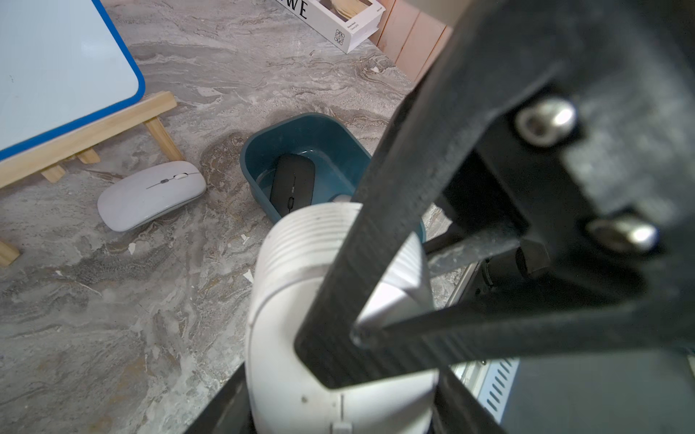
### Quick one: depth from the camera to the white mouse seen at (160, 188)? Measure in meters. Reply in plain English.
The camera is separated from the white mouse seen at (160, 188) by 0.281 meters.

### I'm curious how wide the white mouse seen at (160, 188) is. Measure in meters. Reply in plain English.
The white mouse seen at (160, 188) is approximately 0.057 meters in width.

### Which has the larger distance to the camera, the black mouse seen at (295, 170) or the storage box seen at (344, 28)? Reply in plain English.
Depth comparison of the black mouse seen at (295, 170) and the storage box seen at (344, 28): the farther is the storage box.

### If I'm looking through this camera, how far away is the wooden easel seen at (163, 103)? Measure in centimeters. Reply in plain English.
The wooden easel seen at (163, 103) sits 25.7 centimeters from the camera.

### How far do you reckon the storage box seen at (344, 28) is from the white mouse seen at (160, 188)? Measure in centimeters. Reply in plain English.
Measured point to point, the storage box seen at (344, 28) and the white mouse seen at (160, 188) are 45.0 centimeters apart.

